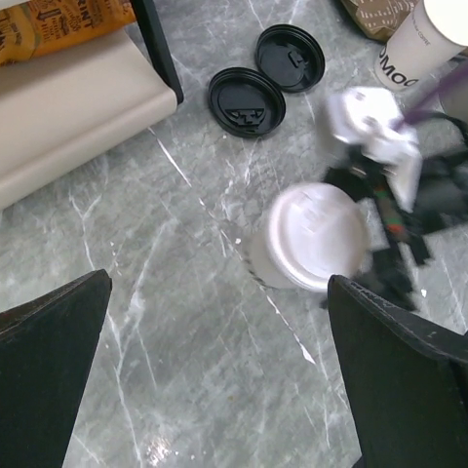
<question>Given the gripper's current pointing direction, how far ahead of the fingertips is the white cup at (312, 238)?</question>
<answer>0.102 m in the pointing direction.</answer>
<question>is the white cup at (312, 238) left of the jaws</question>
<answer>no</answer>
